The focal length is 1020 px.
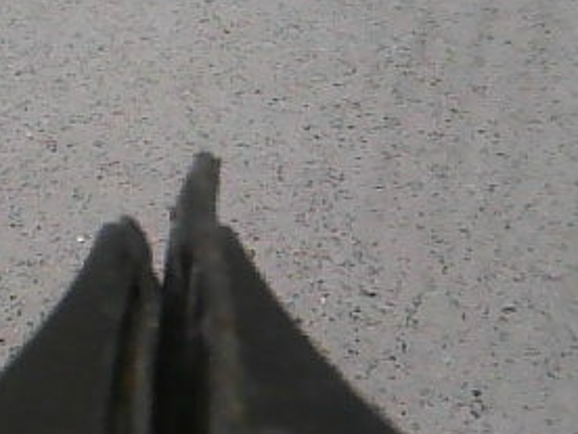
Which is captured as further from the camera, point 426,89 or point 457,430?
point 426,89

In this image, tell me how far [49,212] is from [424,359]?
151mm

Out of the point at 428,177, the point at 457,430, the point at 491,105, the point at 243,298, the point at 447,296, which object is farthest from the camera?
the point at 491,105

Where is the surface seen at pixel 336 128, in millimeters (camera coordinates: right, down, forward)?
(21, -38, 453)

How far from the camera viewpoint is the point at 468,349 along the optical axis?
0.359 m

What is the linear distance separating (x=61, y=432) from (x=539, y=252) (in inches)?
13.57

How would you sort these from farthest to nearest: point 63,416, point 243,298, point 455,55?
point 455,55, point 243,298, point 63,416

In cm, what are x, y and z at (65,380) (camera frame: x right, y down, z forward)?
(-1.7, 1.2, 8.0)

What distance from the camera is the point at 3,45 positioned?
0.496 meters

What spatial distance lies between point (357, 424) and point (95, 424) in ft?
0.063

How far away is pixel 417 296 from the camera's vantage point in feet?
1.236

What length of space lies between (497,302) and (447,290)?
0.017m

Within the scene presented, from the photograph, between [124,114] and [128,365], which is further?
[124,114]

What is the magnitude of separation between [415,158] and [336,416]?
36.6 centimetres

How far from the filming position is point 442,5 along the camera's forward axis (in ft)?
1.795

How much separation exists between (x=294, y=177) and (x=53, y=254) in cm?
10.4

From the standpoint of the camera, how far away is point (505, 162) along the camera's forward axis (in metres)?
0.441

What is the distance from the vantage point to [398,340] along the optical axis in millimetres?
361

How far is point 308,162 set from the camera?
0.433 metres

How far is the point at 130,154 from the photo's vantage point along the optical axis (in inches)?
16.99

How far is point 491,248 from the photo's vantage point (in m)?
0.399

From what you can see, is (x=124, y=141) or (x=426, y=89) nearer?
(x=124, y=141)

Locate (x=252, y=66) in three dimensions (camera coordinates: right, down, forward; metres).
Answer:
(-0.017, -0.072, 0.491)
